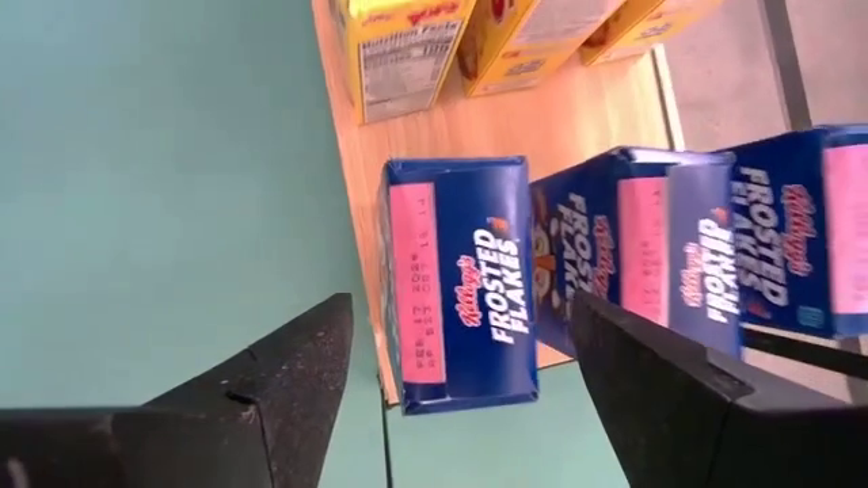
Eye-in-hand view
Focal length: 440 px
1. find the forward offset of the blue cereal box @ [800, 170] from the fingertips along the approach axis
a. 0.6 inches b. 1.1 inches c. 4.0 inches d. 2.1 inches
d.
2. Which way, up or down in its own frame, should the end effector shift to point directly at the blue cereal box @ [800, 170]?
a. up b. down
a.
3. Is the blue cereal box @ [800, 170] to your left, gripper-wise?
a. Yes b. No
b.
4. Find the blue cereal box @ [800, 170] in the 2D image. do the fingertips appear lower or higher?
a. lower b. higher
a.
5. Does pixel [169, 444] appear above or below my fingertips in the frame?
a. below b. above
a.
